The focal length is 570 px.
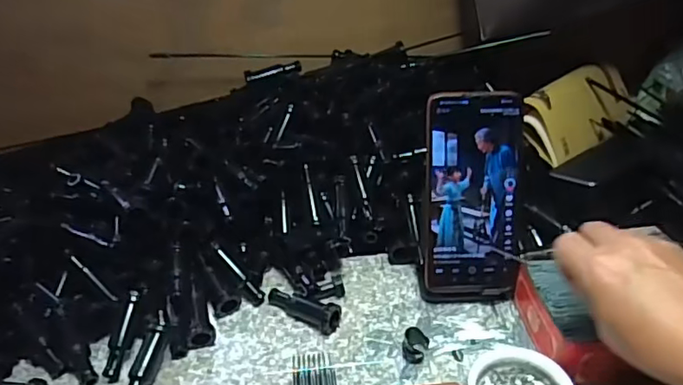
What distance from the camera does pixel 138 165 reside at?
1.899ft

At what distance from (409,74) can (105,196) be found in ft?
1.135

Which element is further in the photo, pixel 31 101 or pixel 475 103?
pixel 31 101

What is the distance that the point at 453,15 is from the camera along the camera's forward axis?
2.246 ft

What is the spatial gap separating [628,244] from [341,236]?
0.263 m

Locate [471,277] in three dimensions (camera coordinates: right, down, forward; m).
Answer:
(0.112, 0.073, 0.493)

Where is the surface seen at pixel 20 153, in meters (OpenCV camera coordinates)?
(-0.391, -0.048, 0.697)

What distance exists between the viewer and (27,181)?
62.9 cm

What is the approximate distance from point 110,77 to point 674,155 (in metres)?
0.638

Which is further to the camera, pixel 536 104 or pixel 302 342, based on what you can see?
pixel 536 104

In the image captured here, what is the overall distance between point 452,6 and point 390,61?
10.0 cm

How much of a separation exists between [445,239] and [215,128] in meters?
0.310

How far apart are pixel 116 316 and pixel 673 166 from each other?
53.5cm

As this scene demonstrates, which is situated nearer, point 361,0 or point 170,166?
point 170,166

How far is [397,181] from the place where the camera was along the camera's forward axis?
1.828 feet

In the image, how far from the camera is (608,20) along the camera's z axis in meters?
0.765

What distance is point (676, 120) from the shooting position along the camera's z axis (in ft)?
2.060

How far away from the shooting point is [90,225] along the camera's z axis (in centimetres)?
52.4

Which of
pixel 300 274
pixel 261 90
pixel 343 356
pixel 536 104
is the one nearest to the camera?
pixel 343 356

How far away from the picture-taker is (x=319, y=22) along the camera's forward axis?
677mm

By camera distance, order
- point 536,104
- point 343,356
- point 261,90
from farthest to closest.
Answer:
point 261,90 → point 536,104 → point 343,356

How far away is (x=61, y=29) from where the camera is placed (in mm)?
656

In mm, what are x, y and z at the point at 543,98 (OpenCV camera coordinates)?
(212, -99, 601)
